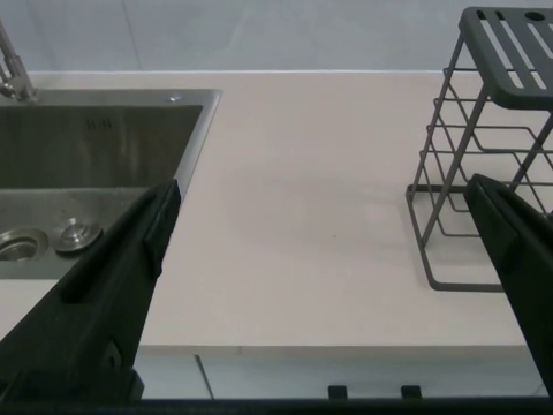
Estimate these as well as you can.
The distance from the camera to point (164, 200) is 0.120 m.
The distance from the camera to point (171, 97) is 0.671 m.
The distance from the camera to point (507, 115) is 0.602 m.
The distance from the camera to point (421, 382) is 0.388 m.
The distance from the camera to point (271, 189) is 0.477 m.
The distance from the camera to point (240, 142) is 0.560 m.
